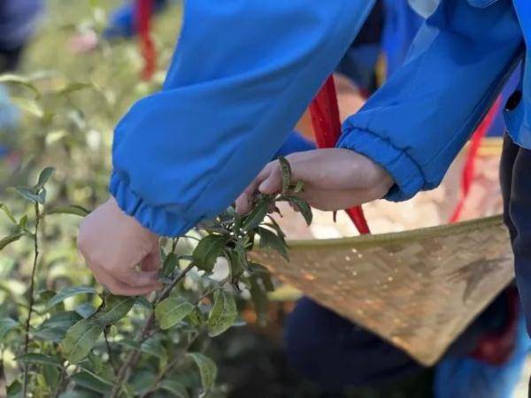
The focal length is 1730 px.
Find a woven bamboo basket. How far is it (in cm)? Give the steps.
Pixel: (407, 262)
Opposite edges: (280, 279), (508, 241)
Size in the image = √((508 - 280)² + (279 - 241)²) = 231 px
True size ≈ 27.0 cm
Depth = focal length · true size / size in the image = 1730 · 27.0 / 231 = 202.2 cm
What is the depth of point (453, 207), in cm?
237.9
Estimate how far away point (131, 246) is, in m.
1.586
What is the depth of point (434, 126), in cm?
167.0
